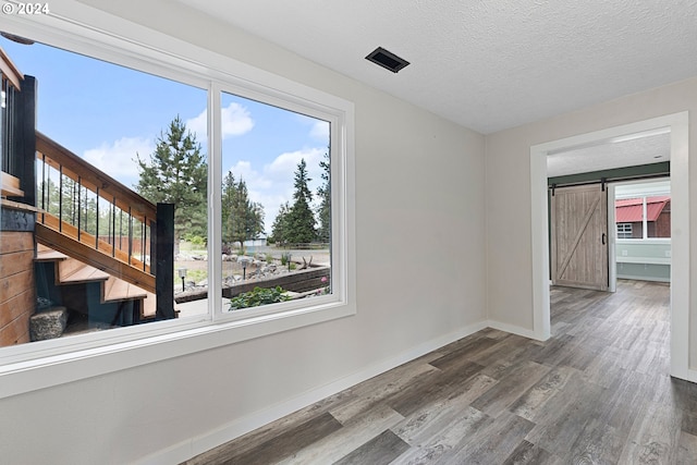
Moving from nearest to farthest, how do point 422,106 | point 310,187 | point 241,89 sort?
point 241,89, point 310,187, point 422,106

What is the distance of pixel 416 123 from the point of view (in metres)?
2.79

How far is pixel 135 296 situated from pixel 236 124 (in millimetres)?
1187

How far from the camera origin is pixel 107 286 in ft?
4.88

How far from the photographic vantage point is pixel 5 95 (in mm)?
1246

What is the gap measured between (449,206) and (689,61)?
1.99 m

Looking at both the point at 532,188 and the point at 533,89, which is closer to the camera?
the point at 533,89

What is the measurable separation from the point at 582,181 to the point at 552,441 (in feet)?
20.0

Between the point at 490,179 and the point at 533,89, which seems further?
the point at 490,179

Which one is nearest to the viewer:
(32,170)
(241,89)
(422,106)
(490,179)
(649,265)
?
(32,170)

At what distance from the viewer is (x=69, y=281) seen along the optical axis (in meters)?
1.40

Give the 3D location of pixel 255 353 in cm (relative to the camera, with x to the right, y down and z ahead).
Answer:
(-59, 77, 179)

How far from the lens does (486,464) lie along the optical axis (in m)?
1.52

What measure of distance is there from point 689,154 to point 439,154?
1955 millimetres

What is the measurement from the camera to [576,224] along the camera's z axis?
6.08 meters

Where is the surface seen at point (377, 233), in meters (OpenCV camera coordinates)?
(0.25, 0.01, 2.45)

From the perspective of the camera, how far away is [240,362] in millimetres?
1734

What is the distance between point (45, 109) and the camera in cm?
133

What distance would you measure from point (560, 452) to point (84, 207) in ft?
9.46

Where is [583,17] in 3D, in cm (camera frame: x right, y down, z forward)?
(136, -124, 163)

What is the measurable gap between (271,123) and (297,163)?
1.09 ft

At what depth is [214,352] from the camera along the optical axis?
164cm

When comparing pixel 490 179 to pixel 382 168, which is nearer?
pixel 382 168
